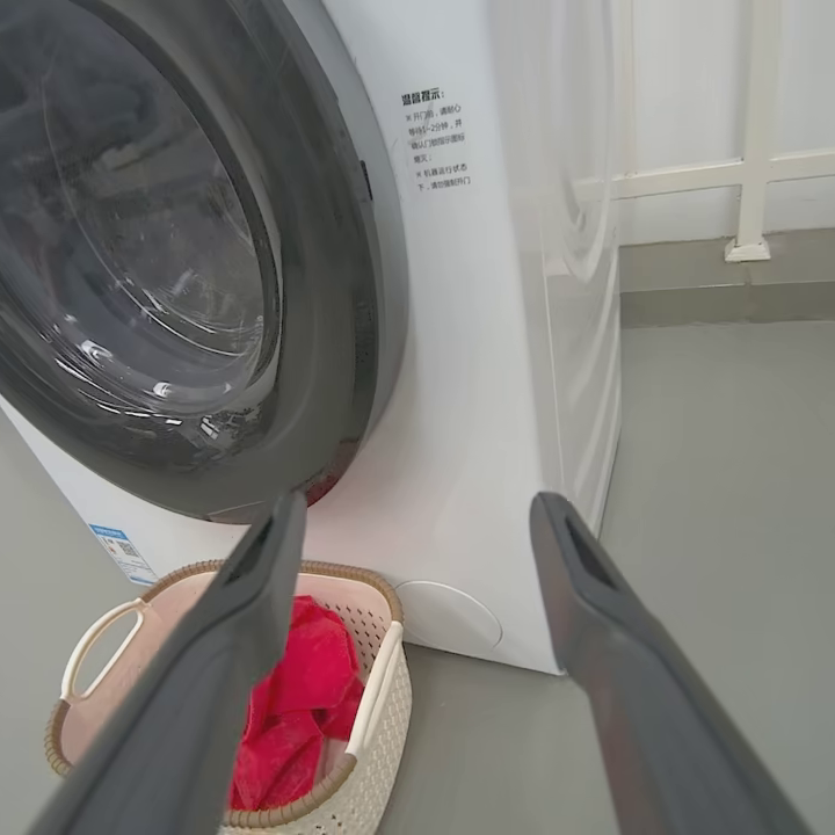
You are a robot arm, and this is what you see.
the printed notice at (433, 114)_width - 0.03 m.
